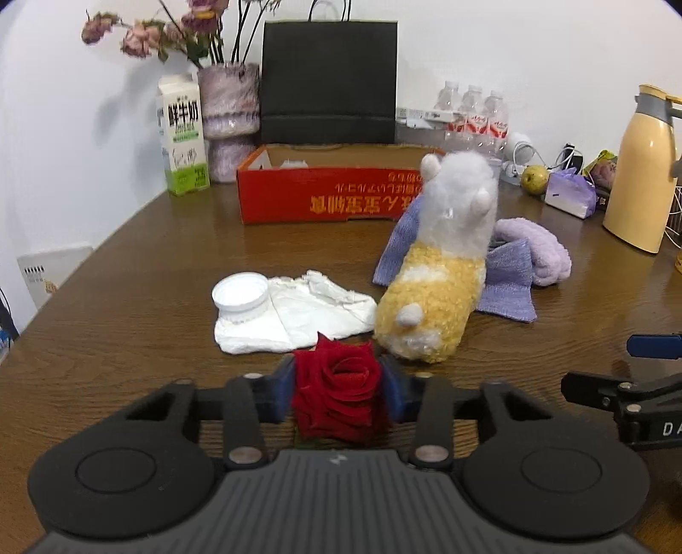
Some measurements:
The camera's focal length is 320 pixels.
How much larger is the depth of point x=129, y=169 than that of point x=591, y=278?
by 34.1 cm
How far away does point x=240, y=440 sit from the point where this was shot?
Maybe 6.4 cm.
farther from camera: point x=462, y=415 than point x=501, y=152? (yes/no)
no
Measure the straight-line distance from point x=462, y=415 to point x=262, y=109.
Looks like 59.3 cm.
